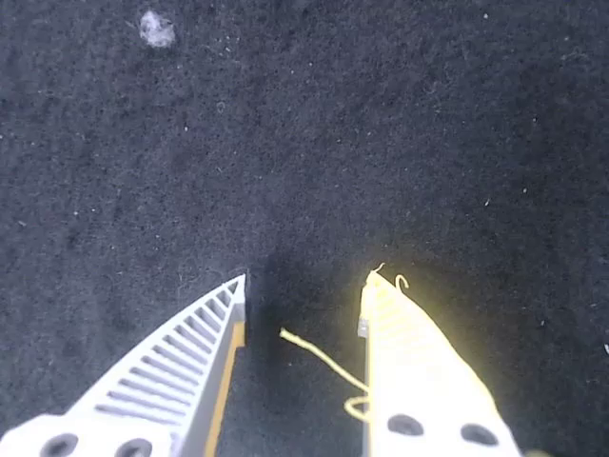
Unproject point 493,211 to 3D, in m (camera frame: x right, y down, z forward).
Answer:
(0.065, -0.004, 0.143)

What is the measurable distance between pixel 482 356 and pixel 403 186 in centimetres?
6.0

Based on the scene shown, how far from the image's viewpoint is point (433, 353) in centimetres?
9.3

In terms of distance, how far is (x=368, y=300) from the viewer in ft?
0.376

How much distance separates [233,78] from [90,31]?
0.051 meters

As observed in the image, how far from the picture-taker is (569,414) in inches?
5.44

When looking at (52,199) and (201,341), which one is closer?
(201,341)

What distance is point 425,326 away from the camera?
0.102 meters

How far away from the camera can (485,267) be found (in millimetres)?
142

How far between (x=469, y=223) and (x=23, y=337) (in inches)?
5.92

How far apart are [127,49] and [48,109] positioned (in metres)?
0.033

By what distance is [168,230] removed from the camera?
0.470 feet

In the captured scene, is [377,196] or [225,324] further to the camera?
[377,196]

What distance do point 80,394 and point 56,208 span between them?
61 millimetres

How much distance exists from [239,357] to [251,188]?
55 mm

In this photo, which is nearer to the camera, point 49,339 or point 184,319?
point 184,319

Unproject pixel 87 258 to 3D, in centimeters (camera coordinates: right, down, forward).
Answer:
(-6.8, 1.2, 14.3)

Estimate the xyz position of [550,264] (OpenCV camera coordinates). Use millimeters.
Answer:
(83, 14, 141)

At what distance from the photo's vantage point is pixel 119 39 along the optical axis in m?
0.146

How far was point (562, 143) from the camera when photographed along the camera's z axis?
143 mm

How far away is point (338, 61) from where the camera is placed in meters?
0.145
